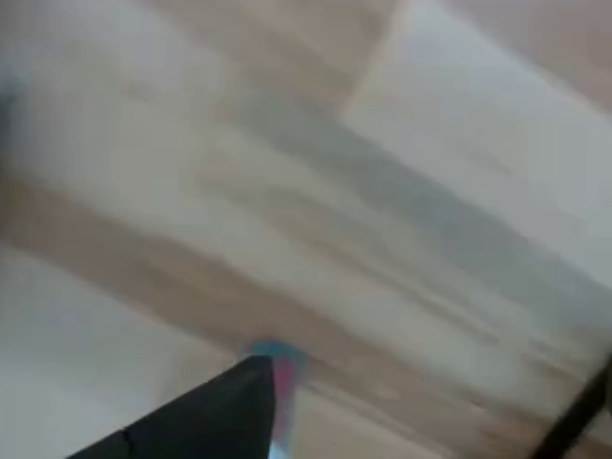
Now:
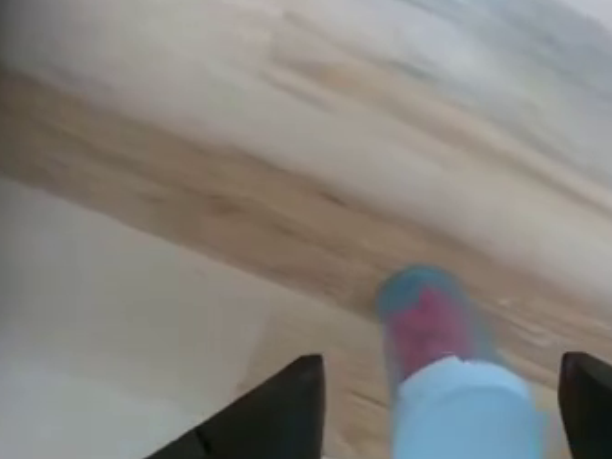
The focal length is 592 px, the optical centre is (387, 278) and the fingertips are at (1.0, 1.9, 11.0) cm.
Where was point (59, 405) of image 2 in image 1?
[19, 399]
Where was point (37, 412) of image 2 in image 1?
[3, 402]
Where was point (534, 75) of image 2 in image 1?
[384, 211]
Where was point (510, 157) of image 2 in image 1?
[366, 266]
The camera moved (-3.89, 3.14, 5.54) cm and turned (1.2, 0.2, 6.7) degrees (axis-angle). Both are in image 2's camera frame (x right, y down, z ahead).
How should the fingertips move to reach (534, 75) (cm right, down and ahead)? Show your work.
In image 1: (384, 211)
Lens distortion: small
Without the rotation = (384, 211) rotated by (-1.2, -0.2, -6.7) degrees = (375, 224)
Parallax in x = 375 - 534 = -159 px
Pixels from centre = 375 - 387 = -12 px
Depth = (focal length * move right - pixels from centre * move ahead) / parallax = (592 * (-3.89) - (-12) * 5.54) / (-159) = (-2302.88 - (-66.48)) / (-159) = -2236.4 / (-159) = 14.1 cm
Right of the camera = (x - centre x) * depth / focal length = (534 - 387) * 14.1 / 592 = 3.5 cm
Down from the camera = (y - centre y) * depth / focal length = (75 - 278) * 14.1 / 592 = -4.8 cm
Offset = (right, down, depth) - fingertips = (3.5, -4.8, 14.1) - (1.0, 1.9, 11.0) = (2.5, -6.7, 3.1) cm
Between the fingers? no
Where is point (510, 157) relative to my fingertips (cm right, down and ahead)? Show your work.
In image 1: (366, 266)
Lens distortion: small
Without the rotation = (366, 266) rotated by (-1.2, -0.2, -6.7) degrees = (363, 281)
Parallax in x = 363 - 510 = -147 px
Pixels from centre = 363 - 387 = -24 px
Depth = (focal length * move right - pixels from centre * move ahead) / parallax = (592 * (-3.89) - (-24) * 5.54) / (-147) = (-2302.88 - (-132.96)) / (-147) = -2169.92 / (-147) = 14.8 cm
Right of the camera = (x - centre x) * depth / focal length = (510 - 387) * 14.8 / 592 = 3.1 cm
Down from the camera = (y - centre y) * depth / focal length = (157 - 278) * 14.8 / 592 = -3.0 cm
Offset = (right, down, depth) - fingertips = (3.1, -3.0, 14.8) - (1.0, 1.9, 11.0) = (2.1, -4.9, 3.8) cm
Between the fingers? no
